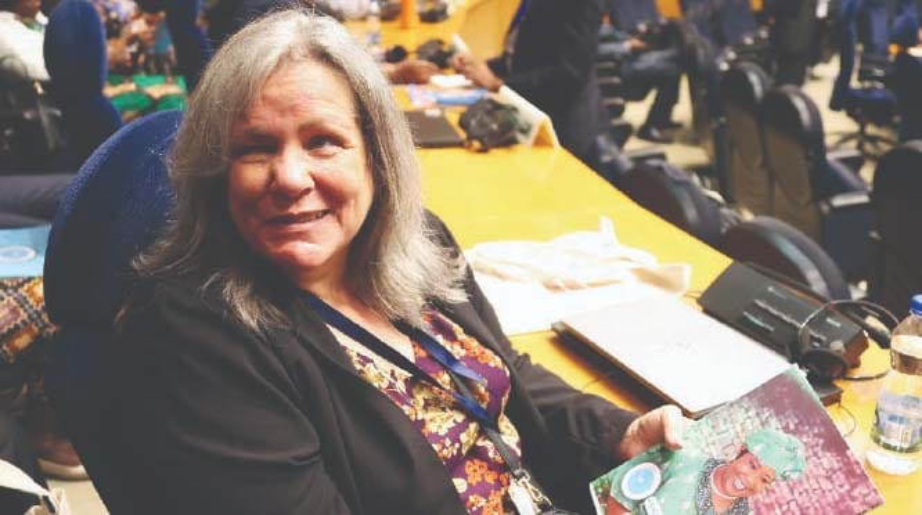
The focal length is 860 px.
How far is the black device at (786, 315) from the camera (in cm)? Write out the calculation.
Edge pixels: (714, 279), (863, 354)
True size parallel to the image plane ~ 29.4 cm
Apparent size = sqrt((863 - 714)**2 + (354 - 279)**2) = 167 px
Depth = focal length * true size / apparent size = 860 * 29.4 / 167 = 151.4 cm
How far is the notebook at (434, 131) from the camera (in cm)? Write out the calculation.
Edge pixels: (405, 111), (463, 145)
True size parallel to the image plane ~ 23.8 cm
Apparent size = sqrt((463 - 405)**2 + (145 - 111)**2) = 67 px
Depth = focal length * true size / apparent size = 860 * 23.8 / 67 = 305.5 cm
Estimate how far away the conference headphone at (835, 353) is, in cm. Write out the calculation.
Edge pixels: (792, 342), (891, 342)
True size parallel to the image plane ~ 16.6 cm
Apparent size = 891 - 792 = 99 px
Depth = focal length * true size / apparent size = 860 * 16.6 / 99 = 144.2 cm
